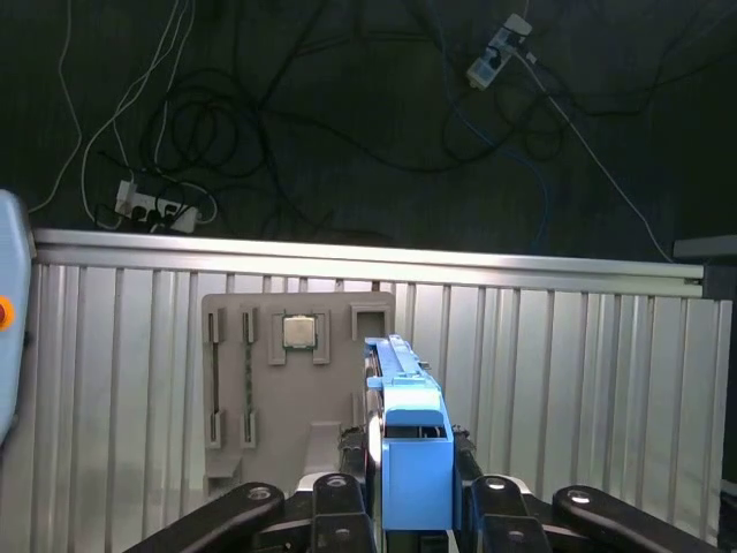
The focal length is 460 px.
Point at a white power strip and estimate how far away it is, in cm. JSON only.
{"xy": [129, 198], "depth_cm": 129.1}
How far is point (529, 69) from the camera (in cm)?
132.4
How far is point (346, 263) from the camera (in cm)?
50.2
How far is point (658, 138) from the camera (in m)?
1.347
